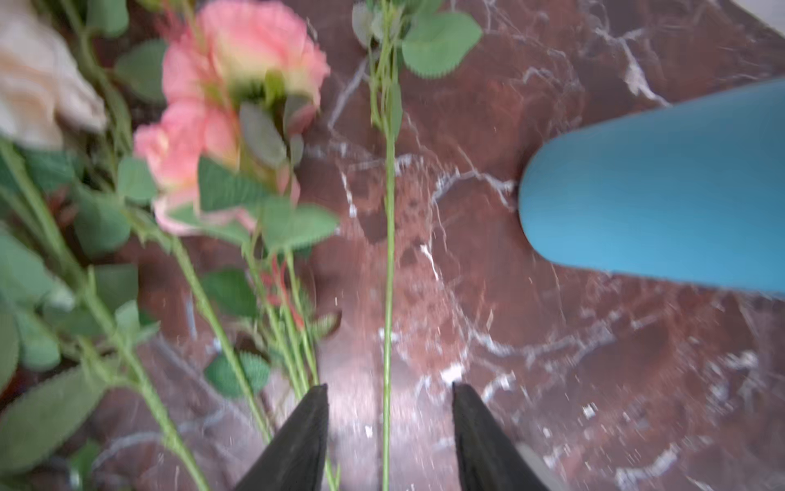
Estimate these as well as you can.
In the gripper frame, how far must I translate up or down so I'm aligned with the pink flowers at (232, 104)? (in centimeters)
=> 8.4 cm up
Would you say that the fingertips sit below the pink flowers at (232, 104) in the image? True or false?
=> true
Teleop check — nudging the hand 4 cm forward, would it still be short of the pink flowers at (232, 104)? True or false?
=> true
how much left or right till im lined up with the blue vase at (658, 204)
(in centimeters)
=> 13.0 cm to the right
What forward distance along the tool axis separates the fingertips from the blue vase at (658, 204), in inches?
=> 2.5 in
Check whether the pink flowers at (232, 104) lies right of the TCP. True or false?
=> false
